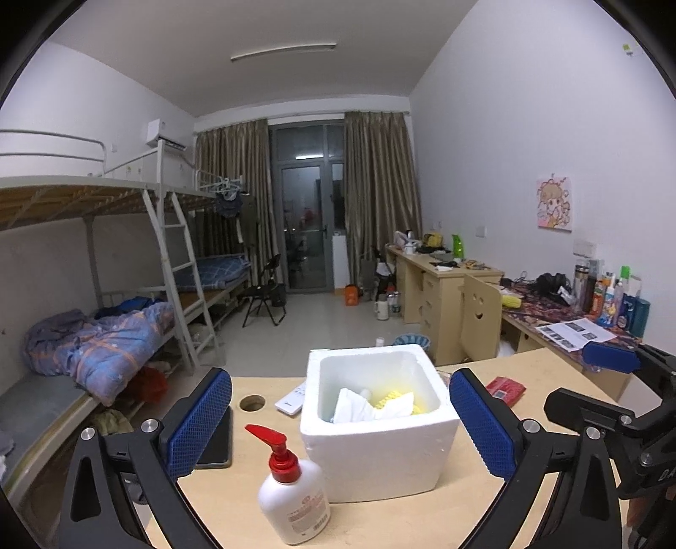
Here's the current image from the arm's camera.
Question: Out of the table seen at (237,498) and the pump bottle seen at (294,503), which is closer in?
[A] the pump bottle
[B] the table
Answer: A

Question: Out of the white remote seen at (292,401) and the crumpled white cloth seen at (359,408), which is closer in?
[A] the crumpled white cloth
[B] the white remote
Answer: A

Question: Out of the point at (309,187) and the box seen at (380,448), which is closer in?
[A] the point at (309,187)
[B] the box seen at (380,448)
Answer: B

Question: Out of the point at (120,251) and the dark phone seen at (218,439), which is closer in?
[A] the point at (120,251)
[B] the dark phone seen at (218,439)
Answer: B

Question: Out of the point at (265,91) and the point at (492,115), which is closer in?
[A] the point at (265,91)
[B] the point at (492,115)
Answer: B

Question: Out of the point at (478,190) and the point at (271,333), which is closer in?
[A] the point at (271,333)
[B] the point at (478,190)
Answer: B

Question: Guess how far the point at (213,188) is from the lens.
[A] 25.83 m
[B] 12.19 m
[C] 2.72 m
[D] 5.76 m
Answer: C

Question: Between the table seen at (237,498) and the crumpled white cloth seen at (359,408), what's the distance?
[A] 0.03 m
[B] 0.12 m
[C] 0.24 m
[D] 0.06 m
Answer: C

